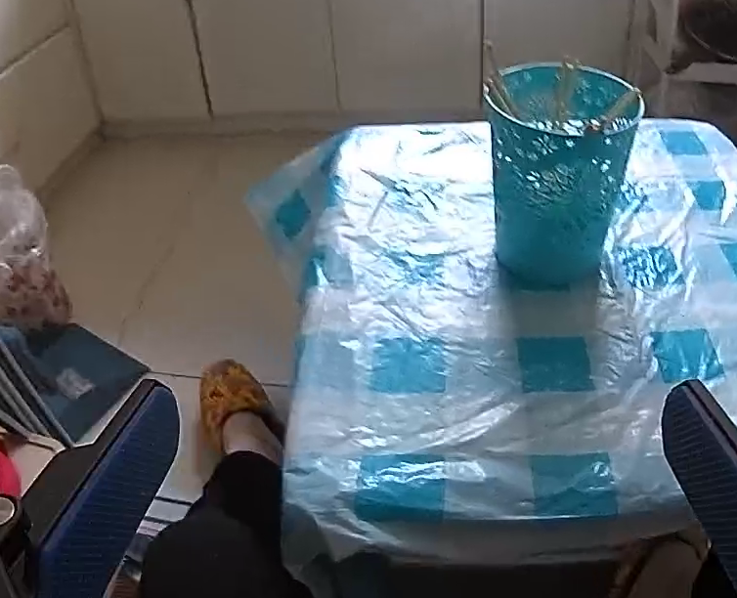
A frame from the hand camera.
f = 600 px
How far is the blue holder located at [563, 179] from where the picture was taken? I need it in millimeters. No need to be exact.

425

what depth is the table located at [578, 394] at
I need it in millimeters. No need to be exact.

418

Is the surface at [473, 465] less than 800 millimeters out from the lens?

yes

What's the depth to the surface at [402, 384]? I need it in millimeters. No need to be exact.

440

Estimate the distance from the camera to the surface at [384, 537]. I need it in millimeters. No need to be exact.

355

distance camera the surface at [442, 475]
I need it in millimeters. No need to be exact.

376

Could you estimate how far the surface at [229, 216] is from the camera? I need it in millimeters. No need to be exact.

1360

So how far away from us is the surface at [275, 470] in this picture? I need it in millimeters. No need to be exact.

705

